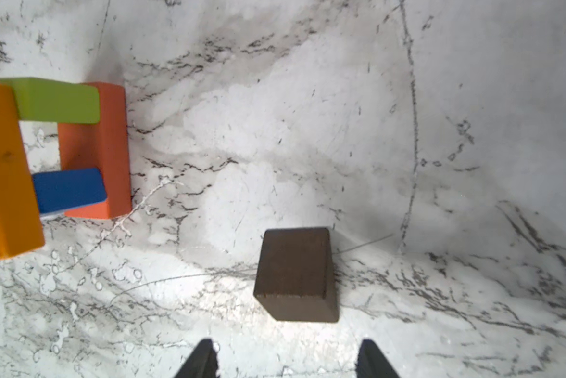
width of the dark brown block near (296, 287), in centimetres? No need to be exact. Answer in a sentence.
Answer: I'd put it at 3 cm.
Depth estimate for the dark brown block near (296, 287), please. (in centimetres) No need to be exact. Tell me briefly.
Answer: Around 12 cm.
